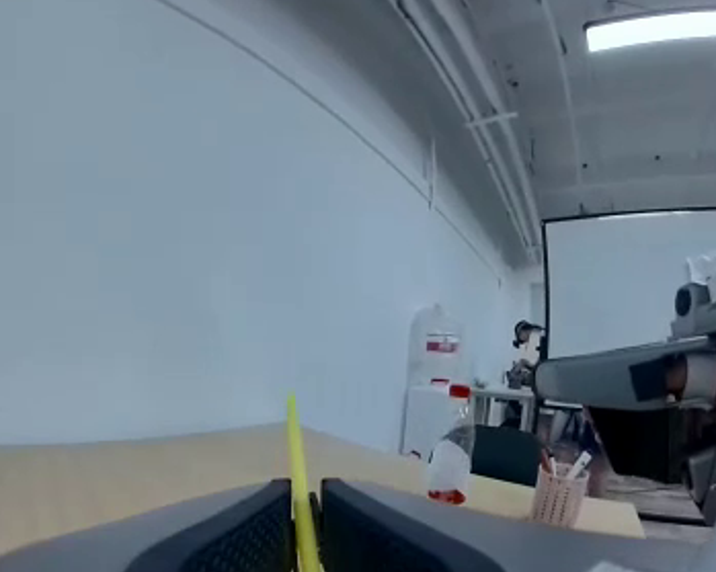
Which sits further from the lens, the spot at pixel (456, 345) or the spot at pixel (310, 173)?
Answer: The spot at pixel (456, 345)
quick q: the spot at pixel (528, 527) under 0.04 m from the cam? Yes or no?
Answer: No
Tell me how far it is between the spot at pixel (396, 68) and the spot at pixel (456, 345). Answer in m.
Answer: 1.91 m
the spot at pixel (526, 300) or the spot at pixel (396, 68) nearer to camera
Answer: The spot at pixel (396, 68)
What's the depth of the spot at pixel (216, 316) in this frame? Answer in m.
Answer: 0.81 m
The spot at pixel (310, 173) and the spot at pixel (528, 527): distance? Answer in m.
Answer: 1.27 m
